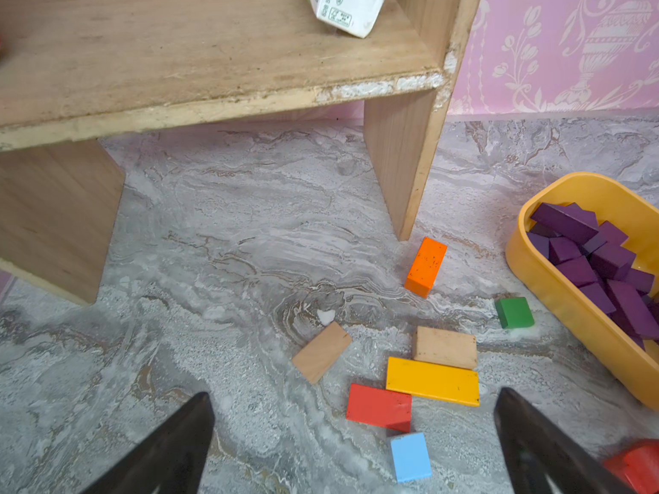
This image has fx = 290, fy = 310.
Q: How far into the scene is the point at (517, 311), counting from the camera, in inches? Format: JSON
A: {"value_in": 11.9}
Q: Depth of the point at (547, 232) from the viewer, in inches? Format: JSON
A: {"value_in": 13.1}
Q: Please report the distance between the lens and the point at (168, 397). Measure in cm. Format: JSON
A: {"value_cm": 30.8}
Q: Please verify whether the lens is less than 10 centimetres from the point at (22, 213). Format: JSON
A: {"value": false}
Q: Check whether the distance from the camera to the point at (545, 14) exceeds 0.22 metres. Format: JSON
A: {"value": true}
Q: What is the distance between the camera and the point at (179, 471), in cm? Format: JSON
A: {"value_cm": 8.6}
